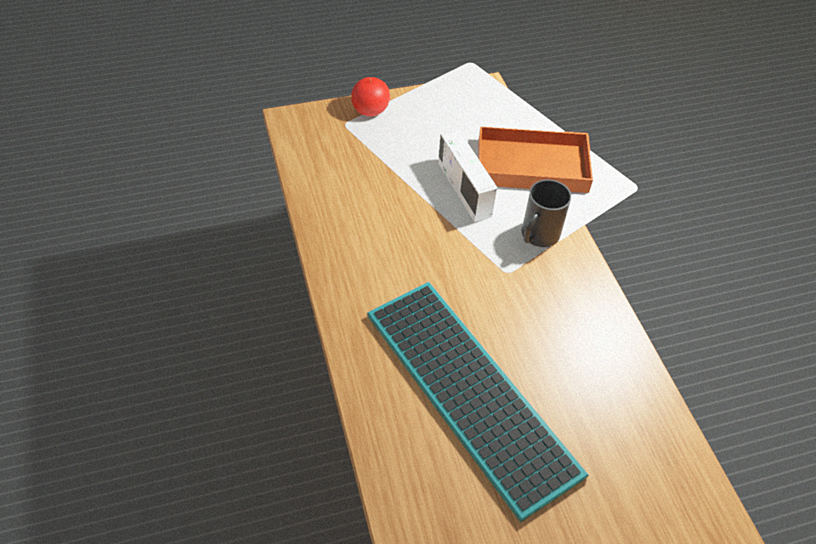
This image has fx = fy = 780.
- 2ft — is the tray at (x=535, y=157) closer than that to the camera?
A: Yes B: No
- B: No
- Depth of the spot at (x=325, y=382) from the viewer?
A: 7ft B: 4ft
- A: 7ft
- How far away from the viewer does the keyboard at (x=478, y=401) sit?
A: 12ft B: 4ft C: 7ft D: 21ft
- B: 4ft
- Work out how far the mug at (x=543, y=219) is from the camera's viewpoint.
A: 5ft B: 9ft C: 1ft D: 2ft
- A: 5ft
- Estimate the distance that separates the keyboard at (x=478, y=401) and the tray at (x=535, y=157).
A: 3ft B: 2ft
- B: 2ft
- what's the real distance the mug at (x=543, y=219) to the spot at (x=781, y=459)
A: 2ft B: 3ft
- B: 3ft
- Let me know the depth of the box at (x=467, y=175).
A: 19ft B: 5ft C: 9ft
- B: 5ft
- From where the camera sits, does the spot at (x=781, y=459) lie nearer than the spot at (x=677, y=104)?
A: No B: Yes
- B: Yes
